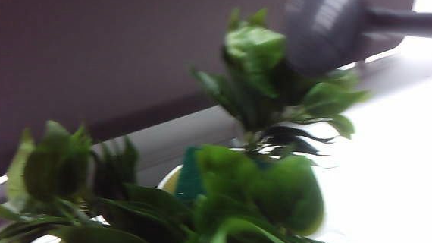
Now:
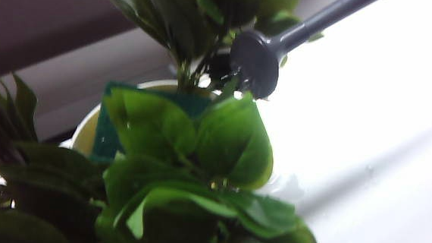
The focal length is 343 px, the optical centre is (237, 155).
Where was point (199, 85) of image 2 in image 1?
[261, 152]
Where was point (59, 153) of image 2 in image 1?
[154, 194]
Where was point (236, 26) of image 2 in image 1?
[292, 106]
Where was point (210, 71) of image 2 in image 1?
[270, 141]
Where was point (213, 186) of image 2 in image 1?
[274, 229]
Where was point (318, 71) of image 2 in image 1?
[368, 147]
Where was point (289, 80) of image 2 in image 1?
[339, 155]
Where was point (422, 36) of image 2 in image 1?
out of view
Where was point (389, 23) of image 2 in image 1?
out of view
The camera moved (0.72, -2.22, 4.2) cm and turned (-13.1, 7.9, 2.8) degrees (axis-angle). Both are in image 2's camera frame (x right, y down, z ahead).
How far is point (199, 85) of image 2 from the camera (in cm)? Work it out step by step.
Same point in image 1: (261, 152)
Lens distortion: small
Corrected for the turn = (261, 152) rotated by (13.1, -7.9, -2.8) degrees = (211, 72)
Disparity in y = 72 - 85 = -13 px
Pixels from centre = 72 - 155 = -83 px
Depth = (focal length * move down - pixels from centre * move ahead) / disparity = (343 * (-2.22) - (-83) * 4.2) / (-13) = (-761.46 - (-348.6)) / (-13) = -412.86 / (-13) = 31.8 cm
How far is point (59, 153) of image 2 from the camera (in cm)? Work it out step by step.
Same point in image 1: (154, 194)
Lens distortion: small
Corrected for the turn = (154, 194) rotated by (13.1, -7.9, -2.8) degrees = (102, 121)
Disparity in x = 102 - 59 = 43 px
Pixels from centre = 102 - 237 = -135 px
Depth = (focal length * move right - pixels from centre * move ahead) / disparity = (343 * 0.72 - (-135) * 4.2) / 43 = (246.96 - (-567)) / 43 = 813.96 / 43 = 18.9 cm
